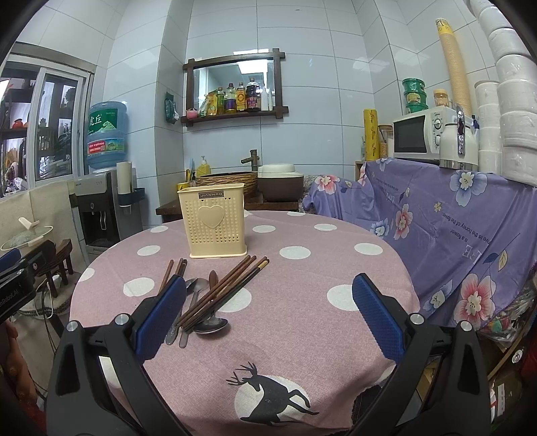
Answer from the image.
The physical width of the cream perforated utensil holder comes out to 0.134 m.
The spoon at pixel (213, 324) sits 0.231 m from the camera.
In camera coordinates, the cream perforated utensil holder has a depth of 0.421 m.
The distance separating the cream perforated utensil holder at pixel (213, 211) and the spoon at pixel (213, 324) is roughly 0.246 m.
